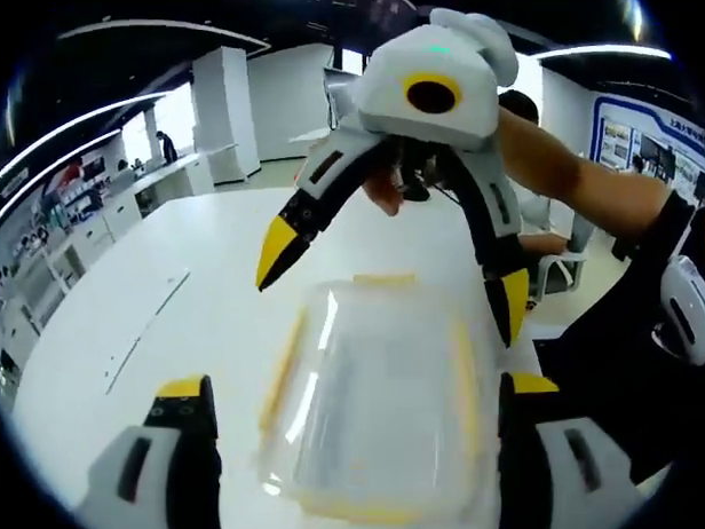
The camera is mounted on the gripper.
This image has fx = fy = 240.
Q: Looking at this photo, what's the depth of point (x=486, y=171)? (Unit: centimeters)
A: About 12.5 centimeters.
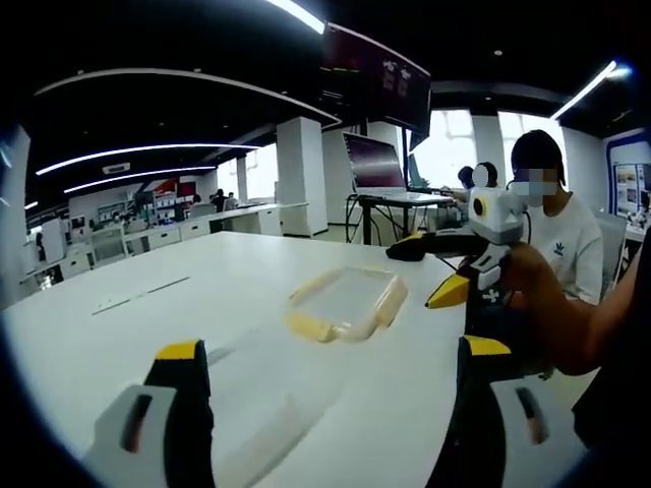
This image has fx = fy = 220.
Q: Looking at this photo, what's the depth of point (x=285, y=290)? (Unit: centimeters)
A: About 38.5 centimeters.
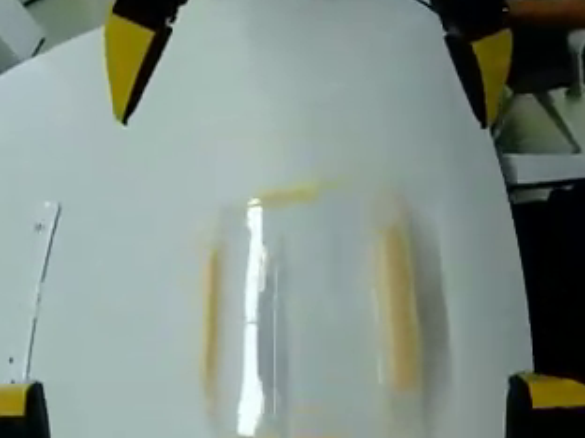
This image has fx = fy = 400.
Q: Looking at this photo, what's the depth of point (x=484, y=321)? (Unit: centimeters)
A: About 31.1 centimeters.
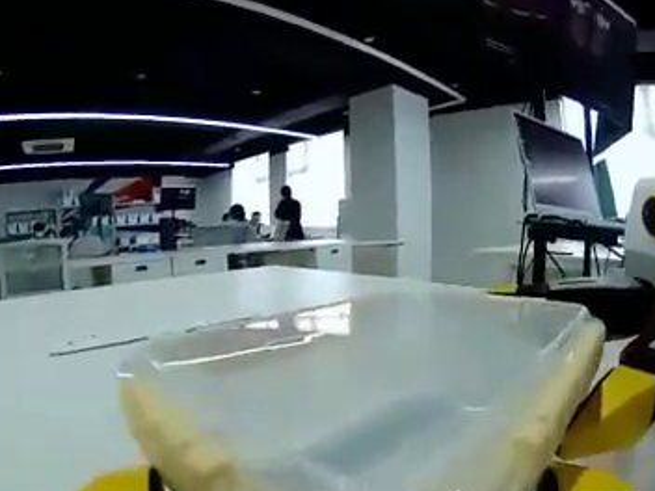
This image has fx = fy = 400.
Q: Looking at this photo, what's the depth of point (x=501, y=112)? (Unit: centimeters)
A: About 449.9 centimeters.
